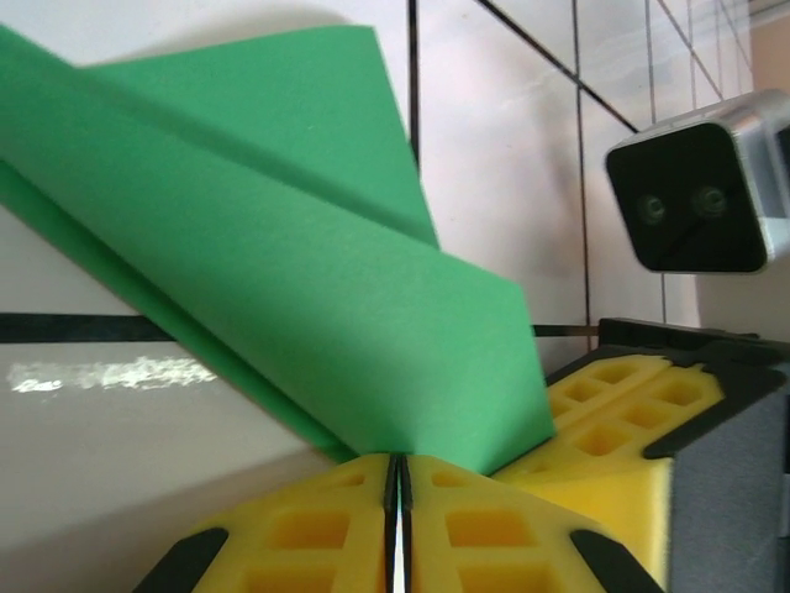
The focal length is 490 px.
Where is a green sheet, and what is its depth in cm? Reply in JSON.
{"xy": [278, 260], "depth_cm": 7.8}
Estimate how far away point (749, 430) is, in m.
0.10
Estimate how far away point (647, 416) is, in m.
0.11
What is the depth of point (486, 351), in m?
0.10
